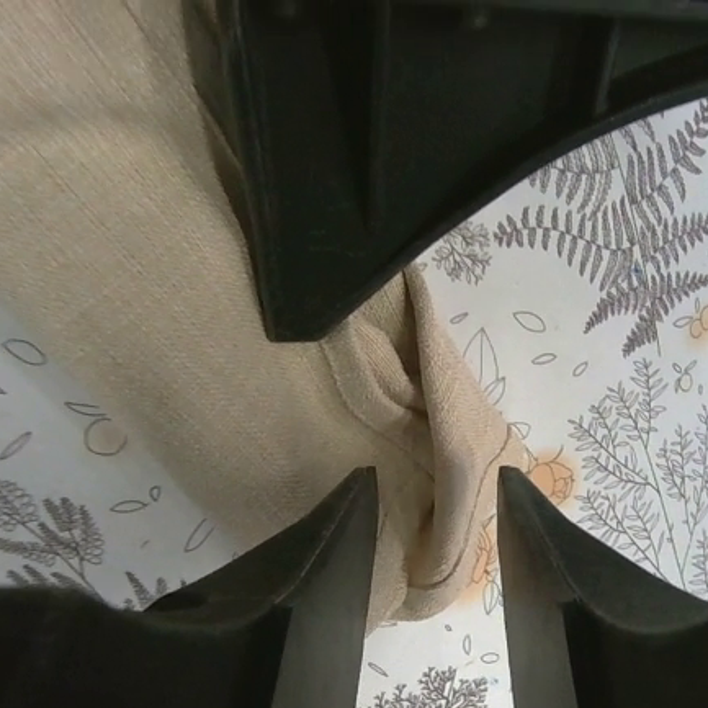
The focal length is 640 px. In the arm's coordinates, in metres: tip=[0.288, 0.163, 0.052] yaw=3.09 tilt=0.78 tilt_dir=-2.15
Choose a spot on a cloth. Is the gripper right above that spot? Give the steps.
Cloth: pixel (72, 197)
Going straight down, the gripper lands at: (401, 457)
Offset right in the image ≈ -0.068 m
Offset up in the image ≈ 0.062 m
Image right, in the arm's axes = (cos(yaw), sin(yaw)) = (cos(3.09), sin(3.09)) = (-0.999, 0.052)
Image up, in the arm's axes = (-sin(yaw), cos(yaw)) = (-0.052, -0.999)
Move = offset right · image right + offset up · image up = -0.068 · (-0.999, 0.052) + 0.062 · (-0.052, -0.999) = (0.065, -0.065) m
Target = tip + move = (0.288, 0.163) + (0.065, -0.065) = (0.353, 0.098) m
Length of the move = √(0.065² + (-0.065)²) = 0.092 m
Lined up (within 0.02 m)? 0.092 ≥ 0.02, so no
